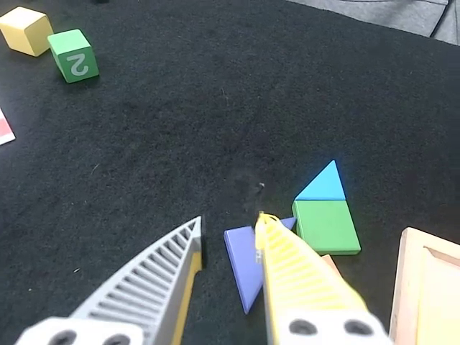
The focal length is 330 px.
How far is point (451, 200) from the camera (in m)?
0.223
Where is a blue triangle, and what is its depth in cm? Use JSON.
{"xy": [322, 183], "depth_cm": 21.7}
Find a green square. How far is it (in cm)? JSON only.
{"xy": [325, 224], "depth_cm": 19.8}
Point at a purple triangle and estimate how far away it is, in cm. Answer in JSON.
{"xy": [243, 267], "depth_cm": 17.9}
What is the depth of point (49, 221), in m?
0.198
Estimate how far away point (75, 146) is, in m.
0.232
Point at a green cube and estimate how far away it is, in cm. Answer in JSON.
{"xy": [74, 55], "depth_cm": 25.7}
